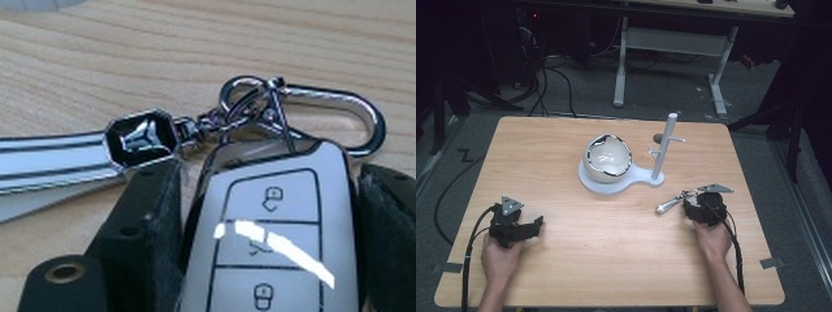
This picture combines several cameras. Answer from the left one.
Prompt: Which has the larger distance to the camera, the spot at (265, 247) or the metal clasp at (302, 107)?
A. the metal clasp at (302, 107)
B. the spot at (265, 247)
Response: A

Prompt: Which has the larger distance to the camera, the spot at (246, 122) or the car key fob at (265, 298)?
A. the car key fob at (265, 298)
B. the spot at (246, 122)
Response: B

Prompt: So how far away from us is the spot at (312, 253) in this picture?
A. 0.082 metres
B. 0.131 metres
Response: A

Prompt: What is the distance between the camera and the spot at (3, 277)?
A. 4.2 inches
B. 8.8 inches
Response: A

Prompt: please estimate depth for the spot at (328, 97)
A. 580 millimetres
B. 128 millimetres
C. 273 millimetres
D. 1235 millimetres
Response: B

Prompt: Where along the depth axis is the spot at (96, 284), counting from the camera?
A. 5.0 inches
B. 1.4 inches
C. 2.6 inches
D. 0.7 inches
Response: C

